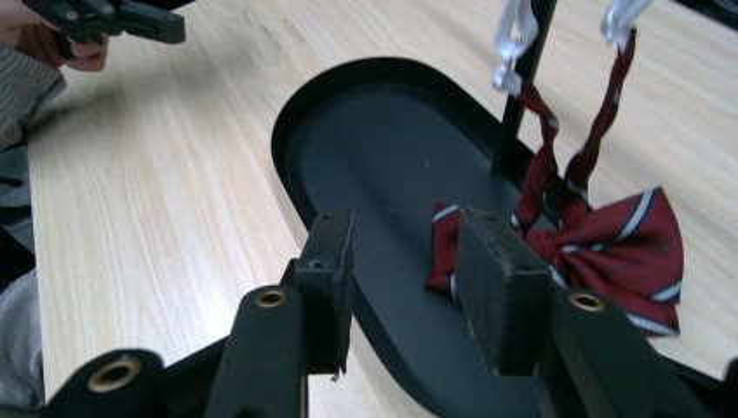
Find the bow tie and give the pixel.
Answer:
(601, 239)

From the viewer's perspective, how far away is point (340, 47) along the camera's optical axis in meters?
0.387

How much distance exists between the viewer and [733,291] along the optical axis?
223 millimetres

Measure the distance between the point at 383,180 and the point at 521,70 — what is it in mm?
129

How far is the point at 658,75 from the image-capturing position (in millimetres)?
313

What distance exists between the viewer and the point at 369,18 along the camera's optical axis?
16.01 inches

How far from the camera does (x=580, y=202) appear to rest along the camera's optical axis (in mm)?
198

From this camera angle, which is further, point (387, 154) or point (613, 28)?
point (387, 154)

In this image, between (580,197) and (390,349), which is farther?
(390,349)

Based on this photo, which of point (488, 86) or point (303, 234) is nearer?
point (303, 234)

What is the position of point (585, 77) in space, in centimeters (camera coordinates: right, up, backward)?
(18.6, 11.3, -32.3)

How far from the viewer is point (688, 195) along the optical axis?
0.256 m

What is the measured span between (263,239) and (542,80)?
0.269 m

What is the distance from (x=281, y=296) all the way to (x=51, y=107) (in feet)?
1.560

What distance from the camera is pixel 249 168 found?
1.051 ft

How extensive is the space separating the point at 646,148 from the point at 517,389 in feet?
0.667

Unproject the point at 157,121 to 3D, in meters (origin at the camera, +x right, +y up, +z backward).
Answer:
(-0.205, 0.085, -0.366)

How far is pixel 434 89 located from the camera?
320 millimetres
